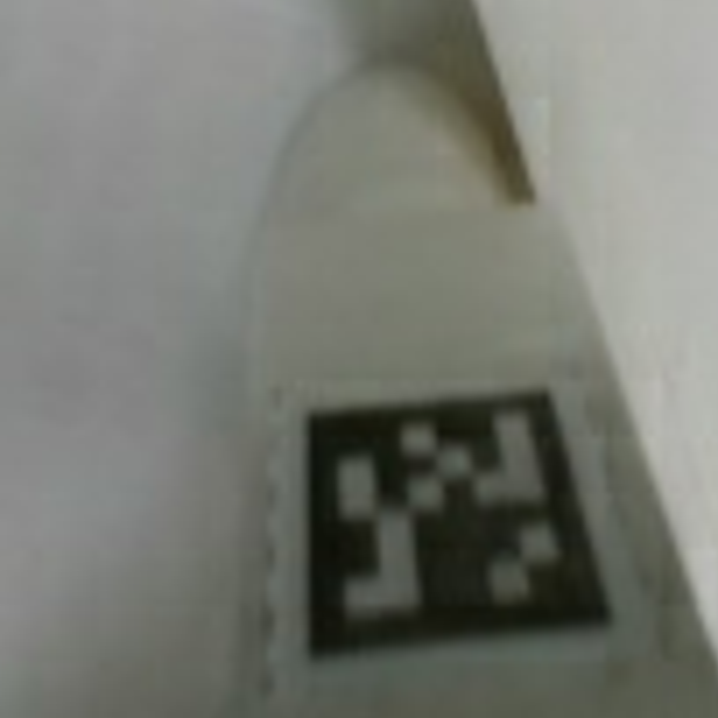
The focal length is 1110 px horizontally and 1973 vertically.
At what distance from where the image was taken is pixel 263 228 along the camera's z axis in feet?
0.456

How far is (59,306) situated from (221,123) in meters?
0.025

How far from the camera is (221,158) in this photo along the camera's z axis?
0.451ft

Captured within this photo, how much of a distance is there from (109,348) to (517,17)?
0.061 metres

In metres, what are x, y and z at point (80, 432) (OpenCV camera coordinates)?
(-0.036, 0.005, 0.145)

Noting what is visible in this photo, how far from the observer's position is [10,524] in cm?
14.7

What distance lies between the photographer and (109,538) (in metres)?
0.148

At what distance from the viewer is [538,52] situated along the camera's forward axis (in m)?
0.109

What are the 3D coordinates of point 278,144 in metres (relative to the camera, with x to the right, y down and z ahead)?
(-0.010, -0.015, 0.137)

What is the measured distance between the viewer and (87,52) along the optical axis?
0.439 ft

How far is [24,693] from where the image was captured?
0.502 feet

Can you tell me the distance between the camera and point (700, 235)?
114mm

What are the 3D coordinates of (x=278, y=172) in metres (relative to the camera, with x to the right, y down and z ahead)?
(-0.010, -0.013, 0.136)

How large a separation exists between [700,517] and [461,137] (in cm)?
3.5

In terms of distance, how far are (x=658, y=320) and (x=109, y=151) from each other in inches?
2.62

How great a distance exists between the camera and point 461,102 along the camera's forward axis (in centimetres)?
13.3
